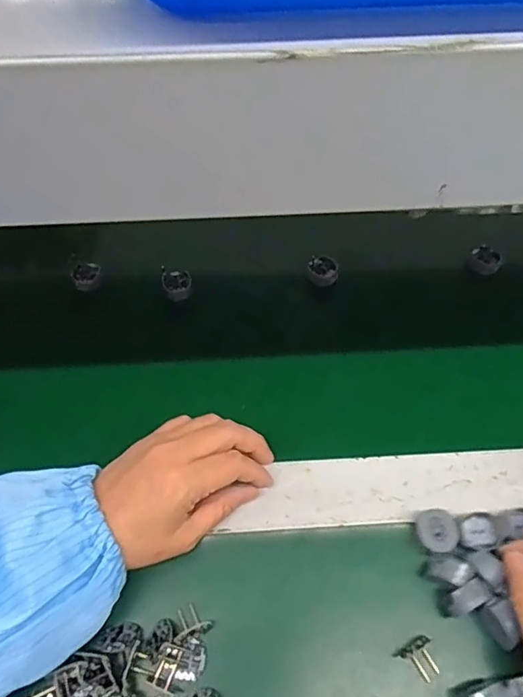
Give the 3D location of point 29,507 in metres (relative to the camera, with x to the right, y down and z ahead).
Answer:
(-0.138, 0.095, 0.317)

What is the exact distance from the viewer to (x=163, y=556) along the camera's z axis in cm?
34.1

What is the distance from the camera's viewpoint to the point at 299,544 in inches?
14.78

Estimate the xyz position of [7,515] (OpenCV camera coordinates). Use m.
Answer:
(-0.151, 0.099, 0.315)

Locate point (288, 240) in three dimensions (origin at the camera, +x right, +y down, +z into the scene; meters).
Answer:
(0.030, -0.120, 0.595)

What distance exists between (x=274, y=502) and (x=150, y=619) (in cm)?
11.1

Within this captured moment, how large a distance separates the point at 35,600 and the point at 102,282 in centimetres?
28.7

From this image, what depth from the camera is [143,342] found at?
547mm

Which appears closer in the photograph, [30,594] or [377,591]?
[30,594]

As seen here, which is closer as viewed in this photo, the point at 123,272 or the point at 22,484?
the point at 22,484

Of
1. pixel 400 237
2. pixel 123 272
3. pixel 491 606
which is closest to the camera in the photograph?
pixel 491 606

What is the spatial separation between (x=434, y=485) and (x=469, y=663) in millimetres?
113

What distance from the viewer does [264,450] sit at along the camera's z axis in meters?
0.391

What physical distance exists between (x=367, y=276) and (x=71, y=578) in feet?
1.512

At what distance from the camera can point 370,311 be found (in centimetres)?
64.9

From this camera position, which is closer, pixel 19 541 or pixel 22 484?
pixel 19 541

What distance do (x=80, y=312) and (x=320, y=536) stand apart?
0.294m

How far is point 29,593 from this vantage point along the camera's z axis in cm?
28.9

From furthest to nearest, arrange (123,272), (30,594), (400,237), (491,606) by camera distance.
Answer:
(400,237)
(123,272)
(491,606)
(30,594)

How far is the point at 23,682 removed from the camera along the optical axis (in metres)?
0.293

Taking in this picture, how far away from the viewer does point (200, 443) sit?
353mm

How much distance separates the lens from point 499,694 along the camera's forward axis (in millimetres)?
311

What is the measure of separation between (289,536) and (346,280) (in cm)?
34.4
